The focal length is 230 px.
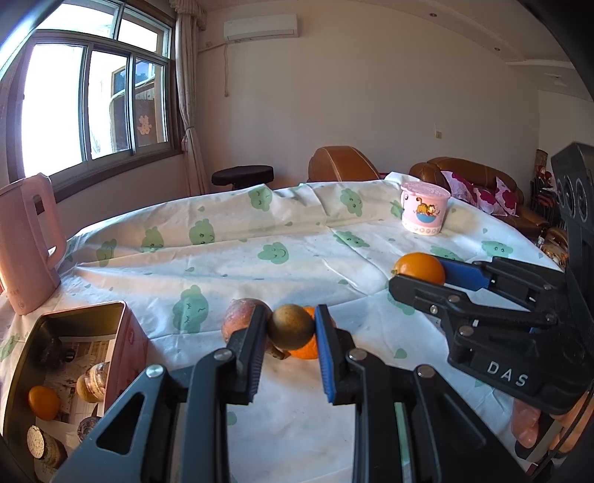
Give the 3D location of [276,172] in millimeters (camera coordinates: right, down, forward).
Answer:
(-161, -901, 2390)

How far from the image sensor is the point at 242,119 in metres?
2.092

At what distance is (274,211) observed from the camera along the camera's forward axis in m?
0.391

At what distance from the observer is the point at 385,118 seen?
203.3 cm

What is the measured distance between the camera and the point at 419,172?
2102 millimetres

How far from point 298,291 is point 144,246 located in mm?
279

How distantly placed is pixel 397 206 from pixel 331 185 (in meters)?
0.154

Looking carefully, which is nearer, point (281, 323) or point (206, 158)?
point (281, 323)

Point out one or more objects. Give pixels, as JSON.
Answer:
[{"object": "tin", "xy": [67, 323]}]

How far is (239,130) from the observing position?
2.153 m

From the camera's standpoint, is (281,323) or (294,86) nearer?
(281,323)

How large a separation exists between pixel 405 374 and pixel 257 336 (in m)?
0.062

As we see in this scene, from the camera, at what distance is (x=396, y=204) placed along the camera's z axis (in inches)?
17.87

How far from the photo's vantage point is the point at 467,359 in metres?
0.063

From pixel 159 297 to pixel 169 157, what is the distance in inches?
79.92

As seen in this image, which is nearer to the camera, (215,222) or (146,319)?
(146,319)

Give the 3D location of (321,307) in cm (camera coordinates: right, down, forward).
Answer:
(1.6, 2.8, 11.4)

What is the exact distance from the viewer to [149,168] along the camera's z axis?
1.479 metres
